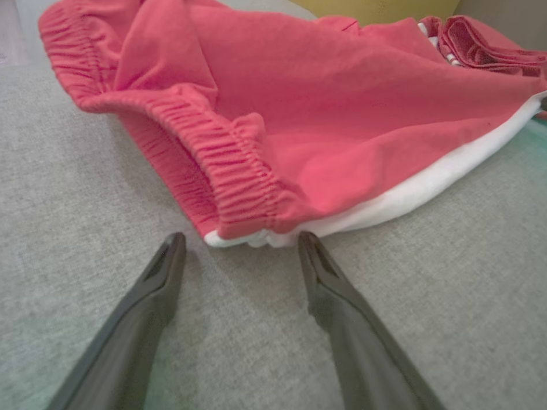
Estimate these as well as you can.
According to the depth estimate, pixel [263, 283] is 4 inches from the camera.
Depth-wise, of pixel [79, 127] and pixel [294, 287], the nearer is pixel [294, 287].
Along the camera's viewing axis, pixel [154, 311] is 3 inches out.
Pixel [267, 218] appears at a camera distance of 4 inches.
